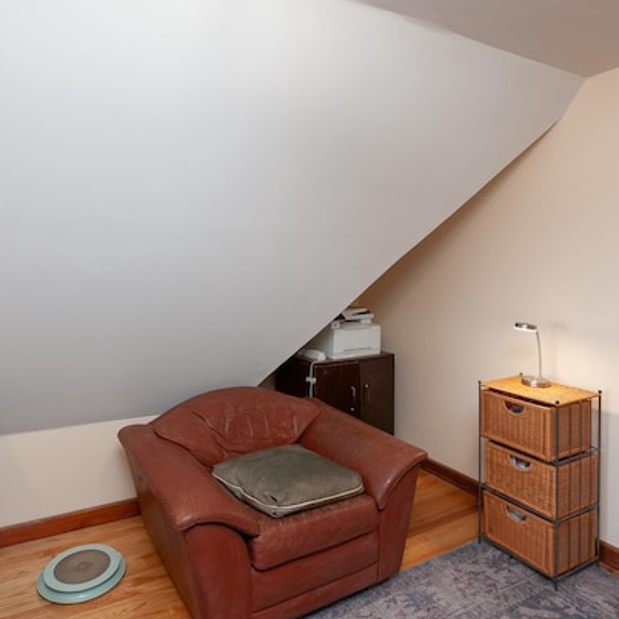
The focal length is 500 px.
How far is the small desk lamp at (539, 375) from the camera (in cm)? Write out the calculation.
Endpoints: (523, 322), (536, 387)
Real size: about 33.8 cm
Size in pixels = sqrt((536 - 523)^2 + (387 - 322)^2) = 66 px
Depth = focal length * real size / size in pixels = 500 * 33.8 / 66 = 256.1 cm
